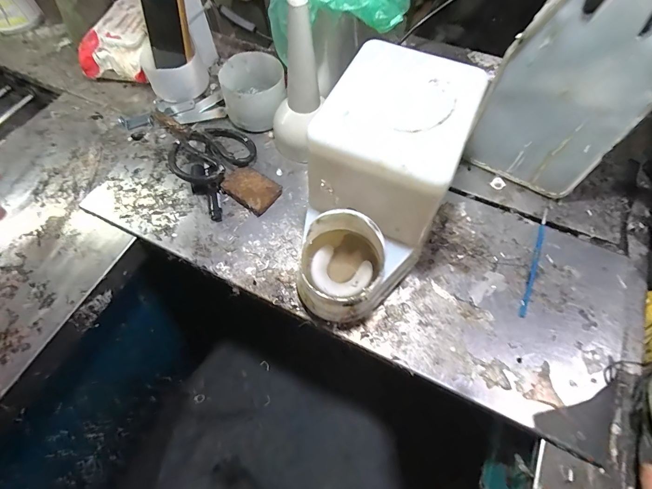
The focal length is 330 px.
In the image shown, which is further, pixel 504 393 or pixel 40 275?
pixel 40 275

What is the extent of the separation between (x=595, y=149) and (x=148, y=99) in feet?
2.043

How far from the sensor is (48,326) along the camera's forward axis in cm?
37.4

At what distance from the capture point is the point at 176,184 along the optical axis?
455mm

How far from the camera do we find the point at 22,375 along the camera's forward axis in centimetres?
35.5

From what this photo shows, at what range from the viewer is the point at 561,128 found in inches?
14.78

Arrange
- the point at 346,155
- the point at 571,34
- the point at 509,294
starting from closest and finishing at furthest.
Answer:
the point at 346,155
the point at 571,34
the point at 509,294

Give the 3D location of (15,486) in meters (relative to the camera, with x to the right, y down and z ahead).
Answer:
(-0.450, 0.352, 0.484)

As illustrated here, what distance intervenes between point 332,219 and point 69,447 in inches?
23.74

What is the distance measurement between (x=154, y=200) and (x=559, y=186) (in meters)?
0.524

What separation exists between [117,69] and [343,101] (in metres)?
0.471

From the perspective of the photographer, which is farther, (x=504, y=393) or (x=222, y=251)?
(x=222, y=251)

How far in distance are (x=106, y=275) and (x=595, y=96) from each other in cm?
57.7

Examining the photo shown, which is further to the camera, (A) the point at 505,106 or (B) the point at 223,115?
(B) the point at 223,115

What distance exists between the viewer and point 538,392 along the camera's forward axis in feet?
1.108

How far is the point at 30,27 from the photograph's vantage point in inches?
26.98

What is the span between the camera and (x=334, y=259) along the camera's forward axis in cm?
38.3

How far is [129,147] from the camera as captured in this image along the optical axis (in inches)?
19.12

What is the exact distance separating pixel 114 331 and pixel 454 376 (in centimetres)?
51.5

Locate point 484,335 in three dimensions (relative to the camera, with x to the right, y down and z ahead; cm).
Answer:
(17.2, 9.9, 36.2)

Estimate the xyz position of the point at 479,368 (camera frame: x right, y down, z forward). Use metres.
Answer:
(0.161, 0.130, 0.349)

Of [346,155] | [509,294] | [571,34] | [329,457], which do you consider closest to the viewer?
[346,155]

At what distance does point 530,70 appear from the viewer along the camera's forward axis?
0.348 m
